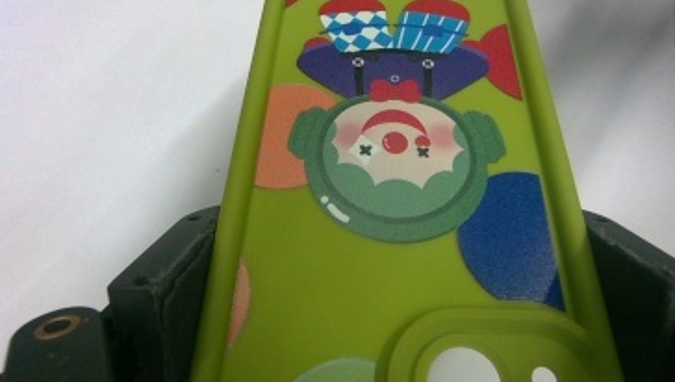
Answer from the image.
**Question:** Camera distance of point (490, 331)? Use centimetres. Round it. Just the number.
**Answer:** 7

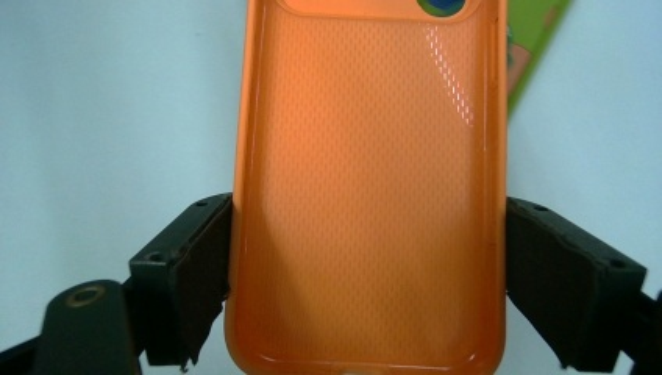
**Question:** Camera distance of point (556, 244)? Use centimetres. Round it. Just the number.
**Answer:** 7

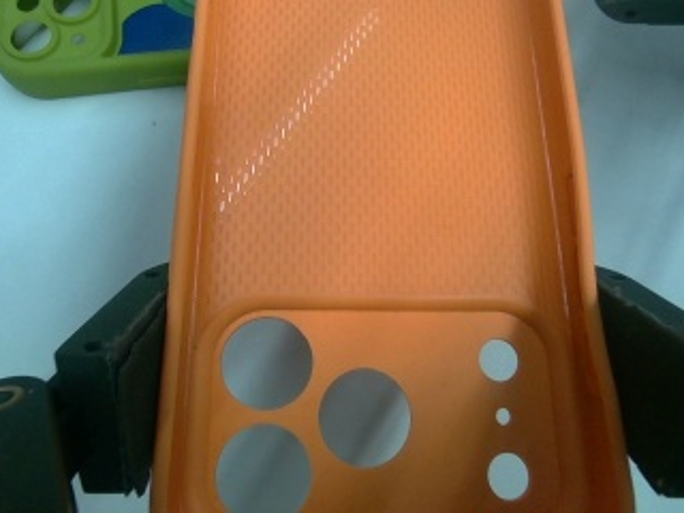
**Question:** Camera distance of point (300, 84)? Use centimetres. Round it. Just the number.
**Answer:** 9

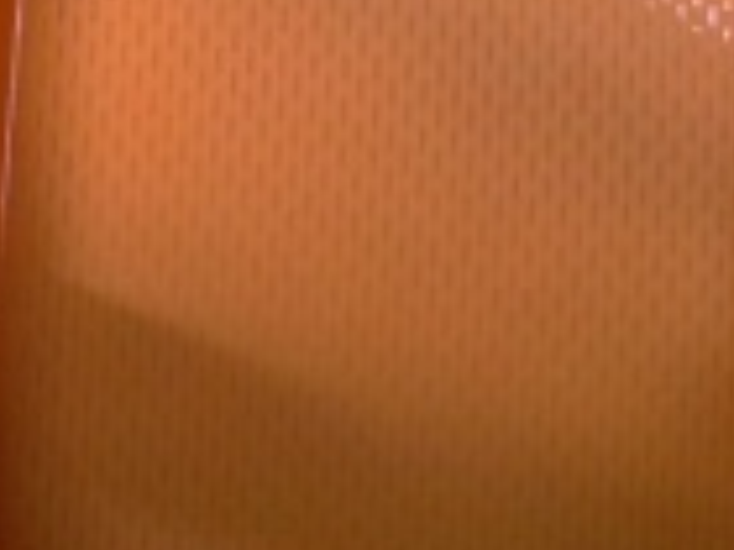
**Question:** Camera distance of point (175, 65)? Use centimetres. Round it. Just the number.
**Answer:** 9

